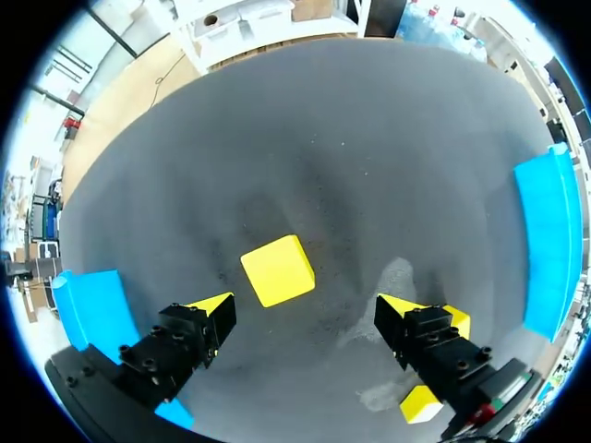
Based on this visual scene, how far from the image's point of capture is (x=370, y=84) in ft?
0.42

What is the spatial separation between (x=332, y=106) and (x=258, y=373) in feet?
0.72

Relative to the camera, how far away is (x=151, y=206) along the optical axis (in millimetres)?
131

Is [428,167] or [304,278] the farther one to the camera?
[428,167]

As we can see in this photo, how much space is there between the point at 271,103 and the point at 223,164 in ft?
0.20

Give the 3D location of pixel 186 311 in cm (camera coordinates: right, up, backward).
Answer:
(-5.2, -3.8, -6.9)

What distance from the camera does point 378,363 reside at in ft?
0.39

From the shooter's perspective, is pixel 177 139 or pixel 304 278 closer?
pixel 304 278

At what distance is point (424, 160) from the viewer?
0.12 metres

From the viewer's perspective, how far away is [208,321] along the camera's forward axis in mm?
71

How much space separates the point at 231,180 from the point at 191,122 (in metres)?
0.08

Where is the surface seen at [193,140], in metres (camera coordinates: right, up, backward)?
(-0.093, 0.071, -0.132)

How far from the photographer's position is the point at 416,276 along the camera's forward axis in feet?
0.39

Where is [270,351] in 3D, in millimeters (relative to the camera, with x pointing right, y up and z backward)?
(-26, -94, -122)

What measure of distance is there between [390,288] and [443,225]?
63mm

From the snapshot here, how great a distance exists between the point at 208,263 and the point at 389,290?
129mm

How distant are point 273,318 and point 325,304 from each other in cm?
3.7

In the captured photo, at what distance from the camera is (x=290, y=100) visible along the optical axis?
0.426 feet

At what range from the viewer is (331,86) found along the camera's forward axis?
0.424 ft

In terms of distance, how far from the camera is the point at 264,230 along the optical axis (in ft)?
0.41

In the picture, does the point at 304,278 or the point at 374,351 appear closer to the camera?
the point at 304,278
